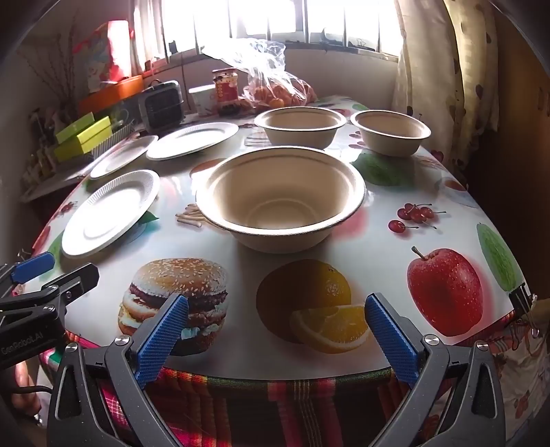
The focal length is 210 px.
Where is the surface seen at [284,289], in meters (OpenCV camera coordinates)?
(0.007, 0.039, 0.144)

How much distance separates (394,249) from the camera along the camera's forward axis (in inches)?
6.36

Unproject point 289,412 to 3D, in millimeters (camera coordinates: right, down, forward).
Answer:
(9, 105, 92)

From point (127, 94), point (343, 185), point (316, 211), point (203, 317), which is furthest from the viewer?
point (127, 94)

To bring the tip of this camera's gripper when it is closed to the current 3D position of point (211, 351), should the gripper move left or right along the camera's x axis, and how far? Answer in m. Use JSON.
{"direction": "left", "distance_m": 0.041}

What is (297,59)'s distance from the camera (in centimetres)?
56.6

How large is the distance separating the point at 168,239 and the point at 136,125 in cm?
74.0

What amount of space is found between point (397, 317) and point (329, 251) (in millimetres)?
90

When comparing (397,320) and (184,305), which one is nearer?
(397,320)

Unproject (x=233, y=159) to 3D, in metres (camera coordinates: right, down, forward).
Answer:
(-0.040, -0.072, 0.194)

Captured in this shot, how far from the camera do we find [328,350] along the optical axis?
0.11 m

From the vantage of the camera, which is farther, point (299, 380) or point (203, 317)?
point (203, 317)

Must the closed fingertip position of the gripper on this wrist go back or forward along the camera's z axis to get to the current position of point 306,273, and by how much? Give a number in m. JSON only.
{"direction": "forward", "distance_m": 0.023}

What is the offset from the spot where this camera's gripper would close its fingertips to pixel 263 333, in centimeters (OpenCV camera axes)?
(-0.8, 2.6, -0.7)

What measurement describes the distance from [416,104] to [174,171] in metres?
0.63

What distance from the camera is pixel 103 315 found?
5.00 inches

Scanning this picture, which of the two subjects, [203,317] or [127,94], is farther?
[127,94]

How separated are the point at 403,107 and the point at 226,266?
0.82 meters

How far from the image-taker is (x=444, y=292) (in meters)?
0.13

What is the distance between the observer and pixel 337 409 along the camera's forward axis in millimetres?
89

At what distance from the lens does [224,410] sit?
0.09m

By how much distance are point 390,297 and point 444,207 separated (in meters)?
0.15

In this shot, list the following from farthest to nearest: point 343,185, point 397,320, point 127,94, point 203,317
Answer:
point 127,94, point 343,185, point 203,317, point 397,320

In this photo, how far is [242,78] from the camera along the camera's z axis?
63.4 cm

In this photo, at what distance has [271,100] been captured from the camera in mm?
470

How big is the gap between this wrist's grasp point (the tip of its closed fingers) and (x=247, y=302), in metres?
0.02

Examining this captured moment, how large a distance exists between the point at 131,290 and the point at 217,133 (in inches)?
12.86
